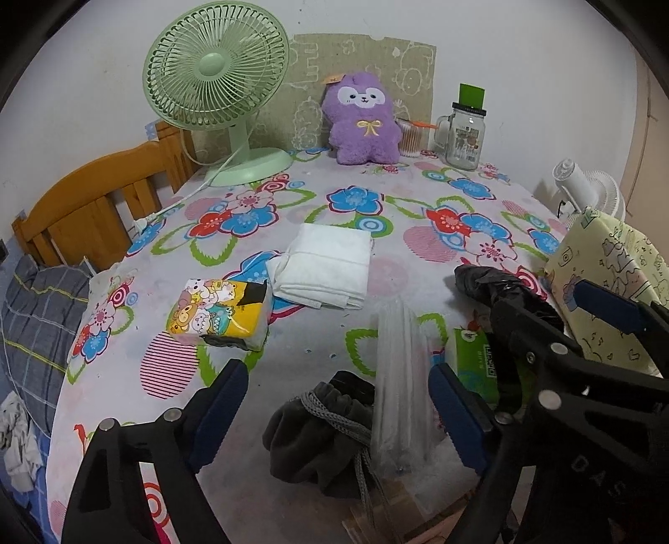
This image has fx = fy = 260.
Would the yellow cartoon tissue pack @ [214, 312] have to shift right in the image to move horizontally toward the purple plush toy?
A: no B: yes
B
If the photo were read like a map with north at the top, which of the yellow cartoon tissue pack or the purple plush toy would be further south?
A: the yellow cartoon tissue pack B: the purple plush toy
A
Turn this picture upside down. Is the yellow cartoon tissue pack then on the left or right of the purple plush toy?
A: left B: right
B
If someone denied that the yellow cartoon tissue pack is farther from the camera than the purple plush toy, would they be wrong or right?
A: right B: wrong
A
